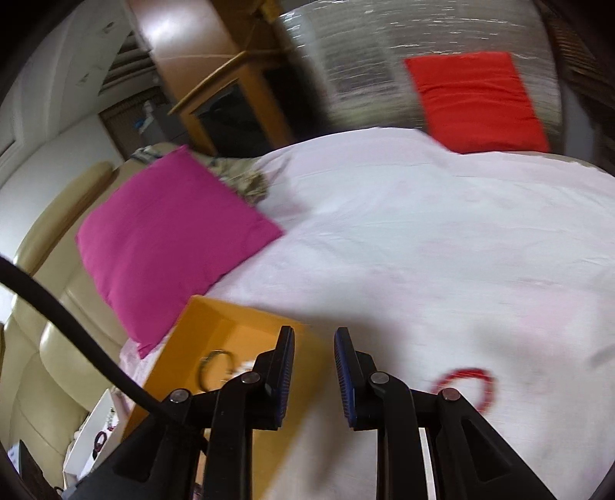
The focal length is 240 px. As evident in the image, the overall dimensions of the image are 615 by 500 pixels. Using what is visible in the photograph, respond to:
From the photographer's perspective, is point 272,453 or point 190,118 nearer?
point 272,453

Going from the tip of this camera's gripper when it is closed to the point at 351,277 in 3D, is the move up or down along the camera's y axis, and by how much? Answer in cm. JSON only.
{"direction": "up", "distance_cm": 2.8}

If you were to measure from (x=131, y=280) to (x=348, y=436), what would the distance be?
16.18 inches

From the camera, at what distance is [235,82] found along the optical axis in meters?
0.584

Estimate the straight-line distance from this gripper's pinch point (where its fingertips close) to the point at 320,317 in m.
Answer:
0.142

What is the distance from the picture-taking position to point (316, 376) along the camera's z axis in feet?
0.654

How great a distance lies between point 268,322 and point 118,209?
1.364 ft

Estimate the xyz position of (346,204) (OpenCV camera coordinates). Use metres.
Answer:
(0.072, -0.134, 0.459)

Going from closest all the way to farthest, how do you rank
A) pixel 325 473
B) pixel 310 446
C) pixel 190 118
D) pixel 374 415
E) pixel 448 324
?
pixel 374 415
pixel 325 473
pixel 310 446
pixel 448 324
pixel 190 118

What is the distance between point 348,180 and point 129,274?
462mm

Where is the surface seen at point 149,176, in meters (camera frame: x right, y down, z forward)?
(-0.357, -0.207, 0.403)

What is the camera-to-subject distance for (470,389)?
15.2 cm

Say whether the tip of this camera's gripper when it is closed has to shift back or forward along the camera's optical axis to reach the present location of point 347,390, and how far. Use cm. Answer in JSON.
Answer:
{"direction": "back", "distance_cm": 5.4}

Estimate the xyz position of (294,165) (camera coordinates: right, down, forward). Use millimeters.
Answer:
(-39, -246, 518)

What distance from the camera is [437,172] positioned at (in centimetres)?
35.1

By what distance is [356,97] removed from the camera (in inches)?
28.15

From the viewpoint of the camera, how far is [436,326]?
20.5 cm

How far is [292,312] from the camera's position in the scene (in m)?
0.292

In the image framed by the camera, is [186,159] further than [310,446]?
Yes

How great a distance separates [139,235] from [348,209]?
1.330 ft

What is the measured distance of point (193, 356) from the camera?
294 mm

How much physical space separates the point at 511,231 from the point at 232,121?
91.4 cm

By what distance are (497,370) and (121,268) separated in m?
0.555

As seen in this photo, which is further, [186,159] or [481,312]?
[186,159]

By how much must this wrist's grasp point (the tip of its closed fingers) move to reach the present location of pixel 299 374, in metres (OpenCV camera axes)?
(-0.011, 0.047, 0.049)

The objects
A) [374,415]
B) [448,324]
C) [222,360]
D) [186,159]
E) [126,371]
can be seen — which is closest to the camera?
[374,415]

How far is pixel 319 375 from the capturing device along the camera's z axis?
203 millimetres
